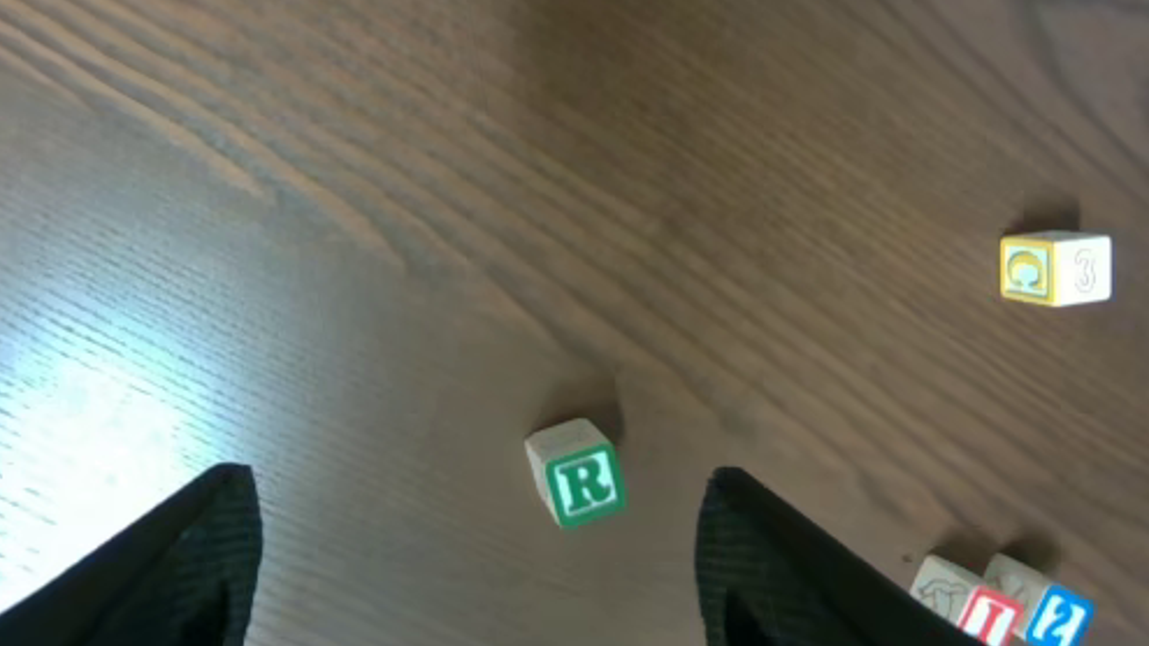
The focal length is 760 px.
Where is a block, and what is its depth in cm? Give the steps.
Position in the image: (1057, 261)
Opposite edges: (1056, 231), (1056, 305)
Apparent span = 305 - 231 = 74 px
Actual span ~ 3.4 cm
Distance = focal length * actual span / apparent span = 760 * 3.4 / 74 = 34.9 cm
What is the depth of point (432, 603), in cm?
33.1
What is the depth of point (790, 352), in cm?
34.9
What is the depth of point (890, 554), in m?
0.369
